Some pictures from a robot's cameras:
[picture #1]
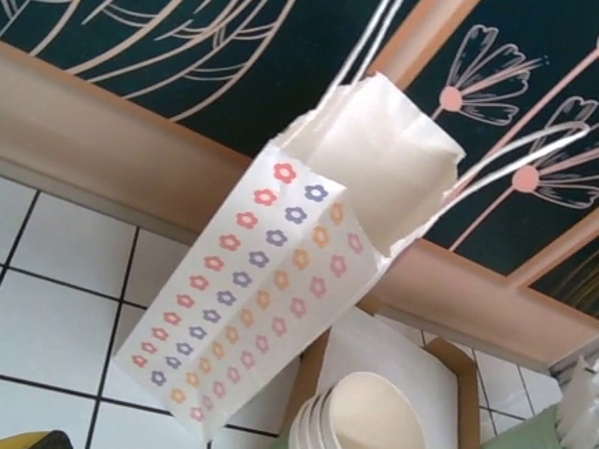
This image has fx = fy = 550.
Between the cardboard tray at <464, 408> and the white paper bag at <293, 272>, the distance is 37.6 cm.
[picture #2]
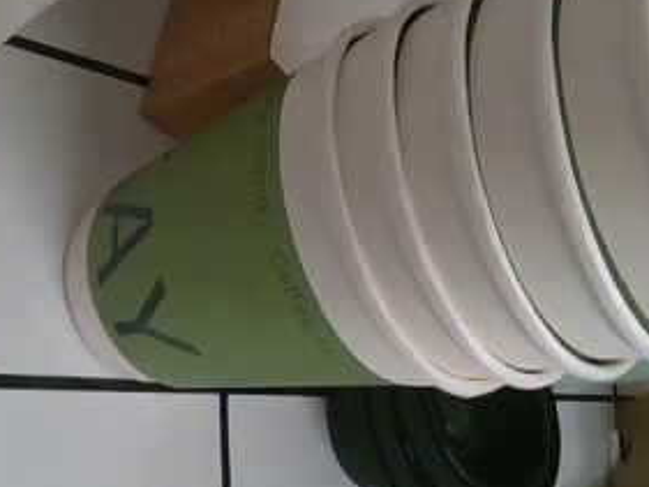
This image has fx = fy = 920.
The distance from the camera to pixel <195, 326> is 22.9 cm.
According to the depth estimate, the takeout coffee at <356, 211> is 17.9 cm from the camera.
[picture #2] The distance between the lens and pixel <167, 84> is 28.9 cm.
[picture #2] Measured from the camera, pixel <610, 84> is 14.9 cm away.
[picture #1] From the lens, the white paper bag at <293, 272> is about 36.6 cm away.
